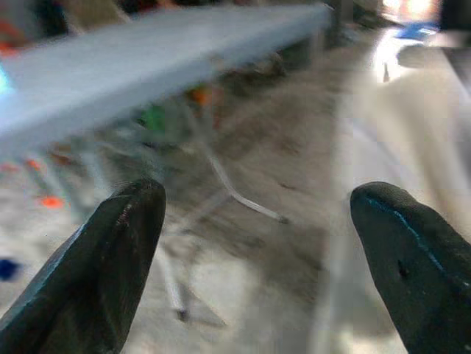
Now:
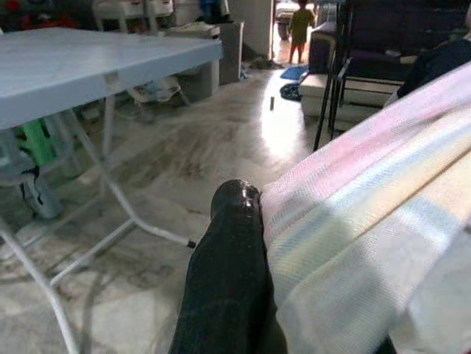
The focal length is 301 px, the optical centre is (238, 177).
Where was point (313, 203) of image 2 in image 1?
moved
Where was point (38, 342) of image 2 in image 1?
[151, 287]
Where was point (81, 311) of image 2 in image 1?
[183, 268]
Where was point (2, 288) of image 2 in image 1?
hidden
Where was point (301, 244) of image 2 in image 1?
moved
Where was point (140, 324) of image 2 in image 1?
[232, 288]
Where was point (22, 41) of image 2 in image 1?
[140, 25]
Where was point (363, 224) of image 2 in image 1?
moved
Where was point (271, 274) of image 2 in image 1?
moved
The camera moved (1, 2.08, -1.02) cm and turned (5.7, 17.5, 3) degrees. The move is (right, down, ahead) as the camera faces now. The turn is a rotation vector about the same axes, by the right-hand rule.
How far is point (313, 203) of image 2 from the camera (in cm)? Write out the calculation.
In image 1: it moved, so can't triangulate
Estimated depth ≈ 7.0 cm
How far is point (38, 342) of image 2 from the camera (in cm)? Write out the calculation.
In image 1: (151, 287)
Lens distortion: small
Corrected for the turn = (151, 287) rotated by (-5.7, -17.5, -3) degrees = (39, 351)
Shift in y = 351 − 342 = 9 px, too small to triangulate
Estimated depth ≈ 81.7 cm
